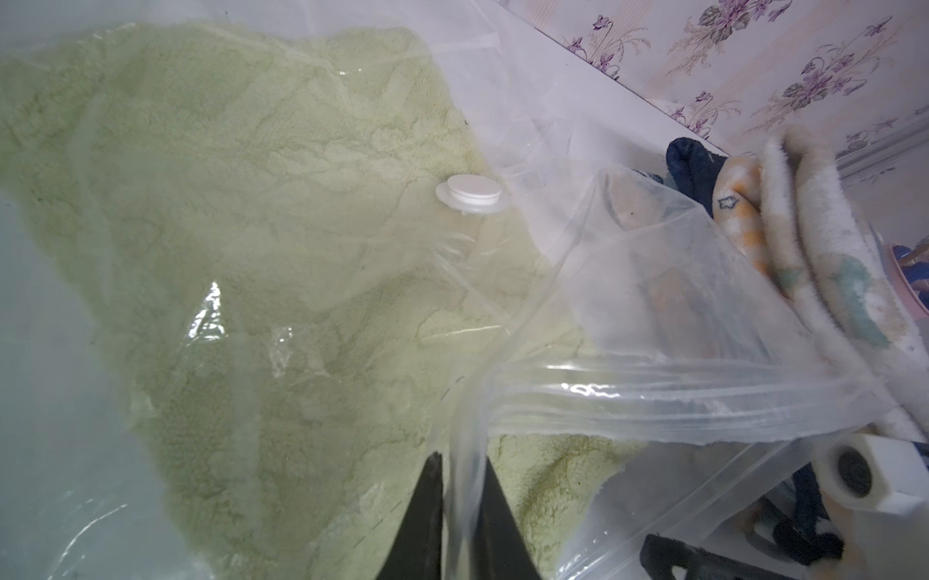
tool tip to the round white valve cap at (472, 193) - 183 mm.
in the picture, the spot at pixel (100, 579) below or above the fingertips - Below.
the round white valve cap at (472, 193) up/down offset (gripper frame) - Up 37 mm.
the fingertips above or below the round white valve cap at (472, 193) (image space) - Below.
